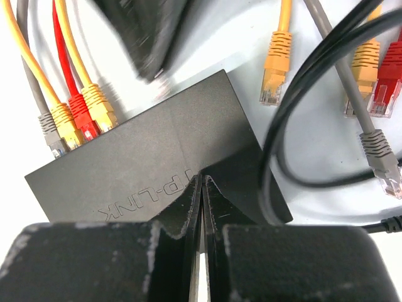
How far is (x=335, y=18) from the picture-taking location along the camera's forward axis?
5.65 inches

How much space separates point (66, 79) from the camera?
0.557ft

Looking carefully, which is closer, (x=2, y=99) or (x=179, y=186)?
(x=179, y=186)

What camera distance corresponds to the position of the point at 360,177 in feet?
0.501

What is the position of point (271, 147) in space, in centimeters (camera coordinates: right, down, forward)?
(3.9, -0.3, 14.4)

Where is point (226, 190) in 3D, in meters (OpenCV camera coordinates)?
(0.013, 0.022, 0.145)

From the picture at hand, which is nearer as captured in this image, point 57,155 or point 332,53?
point 332,53

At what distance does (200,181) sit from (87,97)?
0.313ft

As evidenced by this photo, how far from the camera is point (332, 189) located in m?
0.157

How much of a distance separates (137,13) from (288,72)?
0.093m

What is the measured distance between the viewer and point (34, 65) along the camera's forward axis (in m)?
0.165

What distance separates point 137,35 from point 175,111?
1.83 inches

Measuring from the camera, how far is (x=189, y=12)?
15.8 cm

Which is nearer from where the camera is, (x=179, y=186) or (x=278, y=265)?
(x=278, y=265)

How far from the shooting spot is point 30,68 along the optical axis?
166mm

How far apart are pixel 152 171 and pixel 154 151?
0.042 ft

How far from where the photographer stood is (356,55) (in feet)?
0.462
